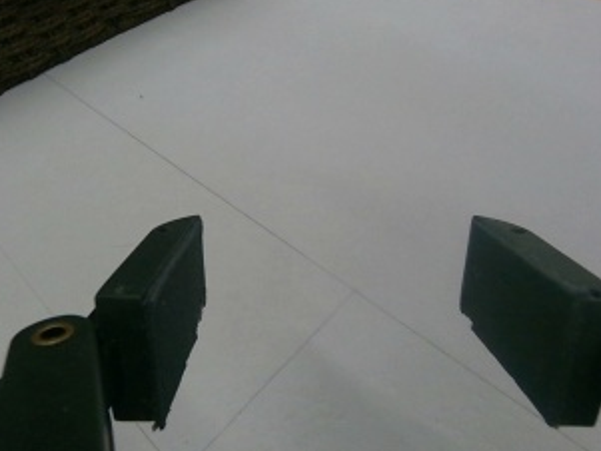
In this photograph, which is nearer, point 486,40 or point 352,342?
point 352,342

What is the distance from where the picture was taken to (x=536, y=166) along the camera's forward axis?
0.213 m

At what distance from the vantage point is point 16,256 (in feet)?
0.679

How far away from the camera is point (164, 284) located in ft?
0.245

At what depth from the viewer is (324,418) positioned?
5.85 inches

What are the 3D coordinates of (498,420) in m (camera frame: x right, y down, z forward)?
(0.065, 0.064, 0.143)

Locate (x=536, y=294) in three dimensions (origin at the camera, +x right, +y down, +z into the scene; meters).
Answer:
(0.042, 0.012, 0.077)

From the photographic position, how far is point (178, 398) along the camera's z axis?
0.515 feet

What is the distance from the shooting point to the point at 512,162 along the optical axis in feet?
0.711

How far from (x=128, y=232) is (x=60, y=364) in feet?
0.522

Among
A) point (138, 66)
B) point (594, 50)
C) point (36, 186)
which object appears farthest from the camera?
point (138, 66)

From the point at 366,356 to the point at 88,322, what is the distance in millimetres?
114

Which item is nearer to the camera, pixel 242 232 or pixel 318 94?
pixel 242 232

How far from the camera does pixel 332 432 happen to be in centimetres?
14.5

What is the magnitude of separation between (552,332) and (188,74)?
0.281 m

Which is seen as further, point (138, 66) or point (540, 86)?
point (138, 66)

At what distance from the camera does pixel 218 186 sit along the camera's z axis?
0.738 ft

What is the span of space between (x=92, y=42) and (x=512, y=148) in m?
0.306

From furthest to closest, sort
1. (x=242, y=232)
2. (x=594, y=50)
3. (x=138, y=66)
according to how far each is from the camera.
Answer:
(x=138, y=66), (x=594, y=50), (x=242, y=232)

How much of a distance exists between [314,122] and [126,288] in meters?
0.197

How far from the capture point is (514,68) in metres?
0.266

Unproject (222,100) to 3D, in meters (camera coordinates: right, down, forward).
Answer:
(-0.049, -0.079, 0.272)

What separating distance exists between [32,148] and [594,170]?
12.10 inches
